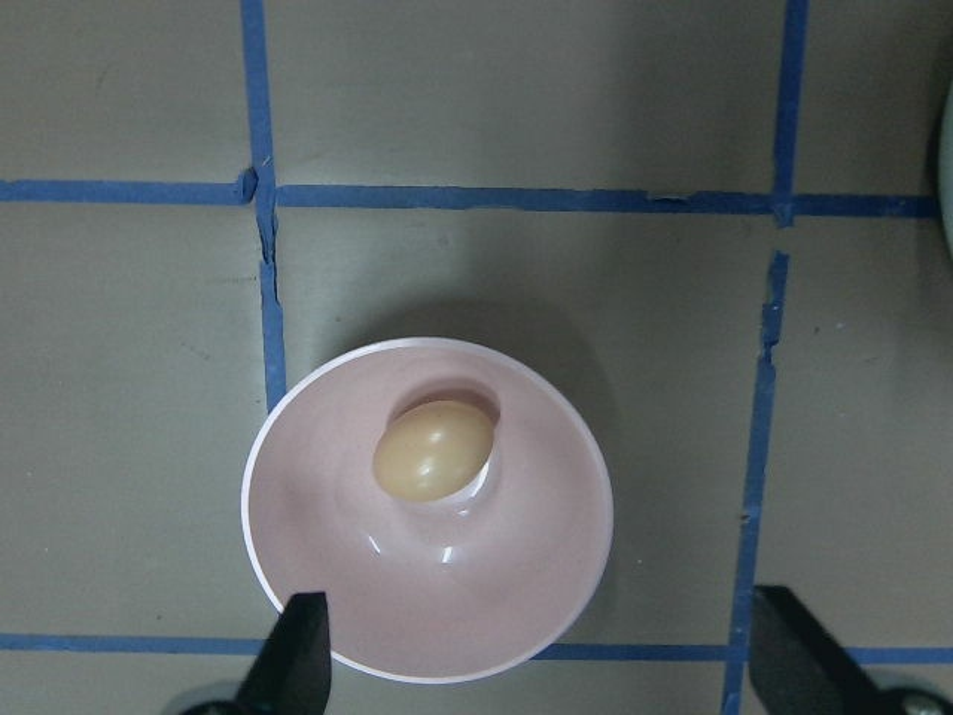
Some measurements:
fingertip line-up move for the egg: 3.3 cm to the left and 0.3 cm up
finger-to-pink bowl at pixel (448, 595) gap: 17.5 cm
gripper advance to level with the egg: 14.4 cm
